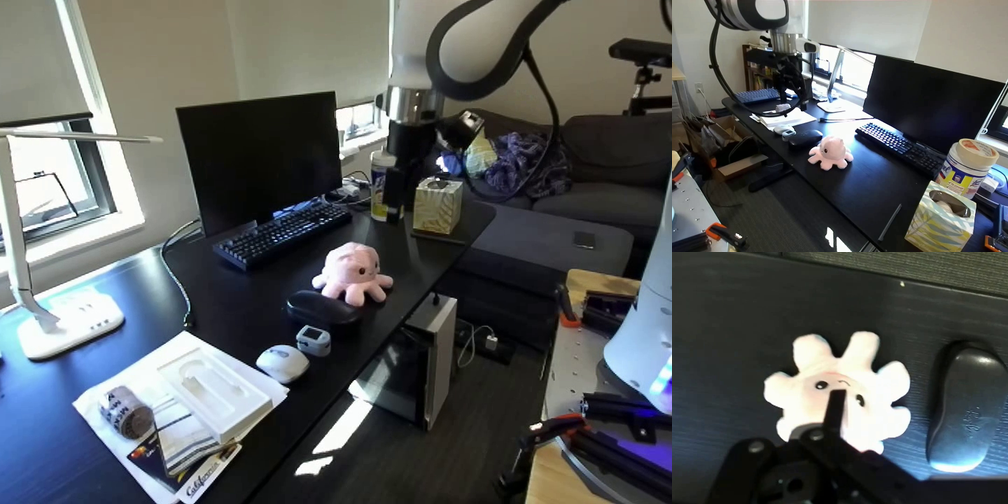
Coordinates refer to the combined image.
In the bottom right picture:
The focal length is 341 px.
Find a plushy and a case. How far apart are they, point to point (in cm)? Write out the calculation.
Plushy: at (886, 397), depth ≈ 39.7 cm
Case: at (971, 405), depth ≈ 39.5 cm
Offset across the image ≈ 9.9 cm
Depth offset = 39.7 − 39.5 = 0.2 cm
Total distance = √(offset across the image² + depth offset²) = √(9.9² + 0.2²) = 9.9 cm
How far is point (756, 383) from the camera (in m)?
0.421
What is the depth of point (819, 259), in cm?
105.6
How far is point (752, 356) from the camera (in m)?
0.405
